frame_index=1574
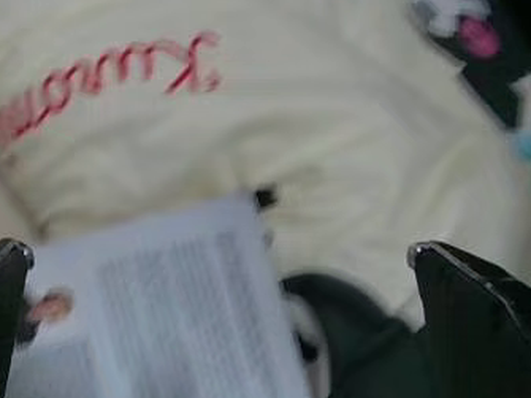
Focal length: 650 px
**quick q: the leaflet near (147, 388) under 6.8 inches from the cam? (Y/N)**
N.

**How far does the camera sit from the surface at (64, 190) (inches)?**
~13.6 inches.

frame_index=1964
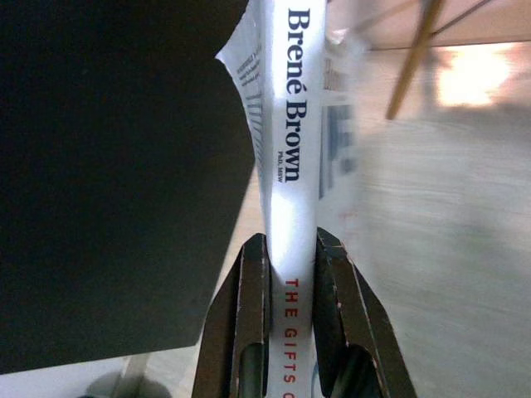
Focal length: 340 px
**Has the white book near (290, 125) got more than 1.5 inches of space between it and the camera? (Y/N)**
Y.

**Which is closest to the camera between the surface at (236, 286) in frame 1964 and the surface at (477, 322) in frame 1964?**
The surface at (236, 286) in frame 1964.

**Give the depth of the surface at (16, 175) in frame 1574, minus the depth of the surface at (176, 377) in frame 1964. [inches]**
-19.7 inches.

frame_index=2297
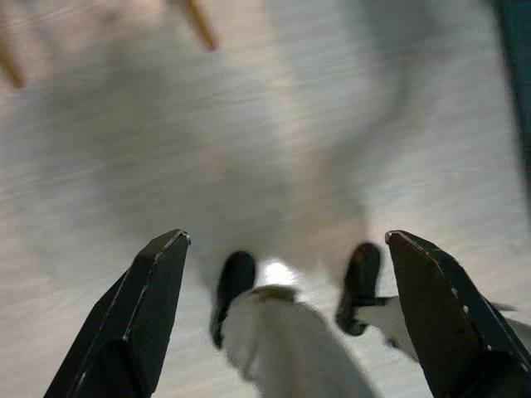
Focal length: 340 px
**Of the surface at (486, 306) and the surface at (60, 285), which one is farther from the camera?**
The surface at (60, 285).

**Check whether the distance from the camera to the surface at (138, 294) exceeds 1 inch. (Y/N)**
Y.

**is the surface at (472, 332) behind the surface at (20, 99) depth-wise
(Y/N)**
N.

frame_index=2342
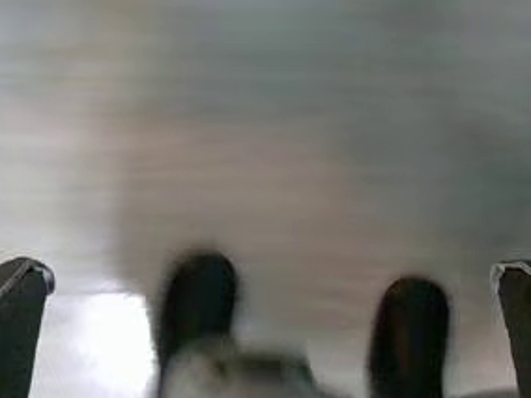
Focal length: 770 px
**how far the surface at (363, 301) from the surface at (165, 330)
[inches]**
~6.8 inches.

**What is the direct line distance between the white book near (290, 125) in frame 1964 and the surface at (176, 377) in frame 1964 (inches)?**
~37.3 inches.

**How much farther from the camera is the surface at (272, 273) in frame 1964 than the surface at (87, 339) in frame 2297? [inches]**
0.9 inches.

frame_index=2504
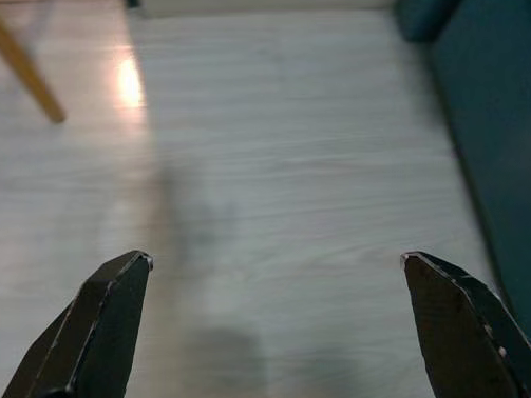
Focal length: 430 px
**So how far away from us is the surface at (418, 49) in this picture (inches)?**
~31.9 inches.

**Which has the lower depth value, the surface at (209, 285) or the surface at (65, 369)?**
The surface at (65, 369).

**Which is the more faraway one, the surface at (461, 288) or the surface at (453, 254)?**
The surface at (453, 254).

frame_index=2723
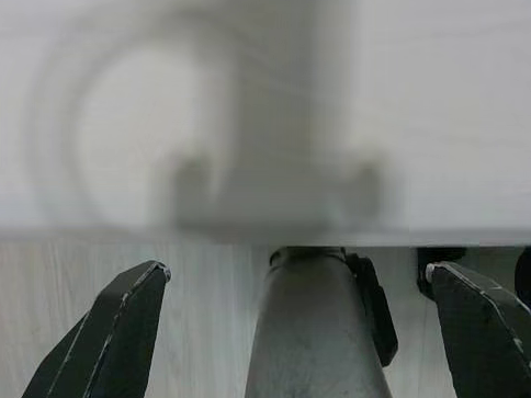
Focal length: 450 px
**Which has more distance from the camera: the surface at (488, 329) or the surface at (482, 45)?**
The surface at (482, 45).

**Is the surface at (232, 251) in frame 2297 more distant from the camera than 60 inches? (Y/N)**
N.

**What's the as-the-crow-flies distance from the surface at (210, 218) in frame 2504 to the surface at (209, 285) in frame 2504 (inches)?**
~3.5 inches.

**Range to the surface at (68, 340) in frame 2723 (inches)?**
~3.1 inches.

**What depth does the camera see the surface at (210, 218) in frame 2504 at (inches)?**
~22.4 inches.

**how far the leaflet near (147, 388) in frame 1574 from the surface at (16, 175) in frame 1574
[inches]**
~5.7 inches.

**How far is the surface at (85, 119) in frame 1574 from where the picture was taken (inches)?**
~13.4 inches.

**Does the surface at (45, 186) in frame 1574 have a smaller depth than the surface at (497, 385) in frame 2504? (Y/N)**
N.

